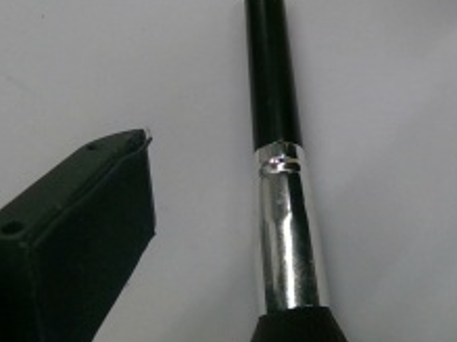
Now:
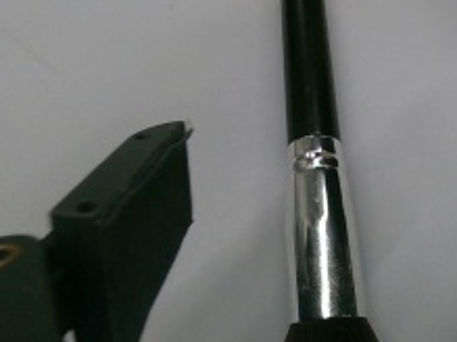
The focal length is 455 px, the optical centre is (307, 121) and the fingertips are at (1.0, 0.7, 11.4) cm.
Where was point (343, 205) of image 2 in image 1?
[305, 206]
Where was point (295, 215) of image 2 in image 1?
[260, 218]
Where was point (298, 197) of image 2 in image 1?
[263, 200]
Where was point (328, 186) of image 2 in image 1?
[291, 189]
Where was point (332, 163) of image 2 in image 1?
[295, 168]
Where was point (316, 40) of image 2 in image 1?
[278, 55]
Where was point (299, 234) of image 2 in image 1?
[265, 235]
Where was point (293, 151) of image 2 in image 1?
[258, 158]
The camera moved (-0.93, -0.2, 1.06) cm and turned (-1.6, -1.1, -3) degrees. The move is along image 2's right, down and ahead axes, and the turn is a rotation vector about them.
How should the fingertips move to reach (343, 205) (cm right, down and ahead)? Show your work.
Match in image 1: (305, 206)
Lens distortion: small
Corrected for the turn = (305, 206) rotated by (1.6, 1.1, 3) degrees = (310, 193)
Shift in x = 310 - 343 = -33 px
Pixels from centre = 310 - 307 = 3 px
Depth = (focal length * move right - pixels from centre * move ahead) / shift = (455 * (-0.93) - 3 * 1.06) / (-33) = (-423.15 - 3.18) / (-33) = -426.33 / (-33) = 12.9 cm
Right of the camera = (x - centre x) * depth / focal length = (343 - 307) * 12.9 / 455 = 1.0 cm
Down from the camera = (y - centre y) * depth / focal length = (205 - 121) * 12.9 / 455 = 2.4 cm
Offset = (right, down, depth) - fingertips = (1.0, 2.4, 12.9) - (1.0, 0.7, 11.4) = (0.0, 1.7, 1.5) cm
Would closing now pinch that exact spot? no
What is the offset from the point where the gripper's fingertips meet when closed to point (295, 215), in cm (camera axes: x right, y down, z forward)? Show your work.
Match in image 1: (260, 218)
Lens distortion: small
Corrected for the turn = (260, 218) rotated by (1.6, 1.1, 3) degrees = (264, 202)
Shift in x = 264 - 295 = -31 px
Pixels from centre = 264 - 307 = -43 px
Depth = (focal length * move right - pixels from centre * move ahead) / shift = (455 * (-0.93) - (-43) * 1.06) / (-31) = (-423.15 - (-45.58)) / (-31) = -377.57 / (-31) = 12.2 cm
Right of the camera = (x - centre x) * depth / focal length = (295 - 307) * 12.2 / 455 = -0.3 cm
Down from the camera = (y - centre y) * depth / focal length = (215 - 121) * 12.2 / 455 = 2.5 cm
Offset = (right, down, depth) - fingertips = (-0.3, 2.5, 12.2) - (1.0, 0.7, 11.4) = (-1.3, 1.8, 0.8) cm
Would closing now pinch that exact spot? no
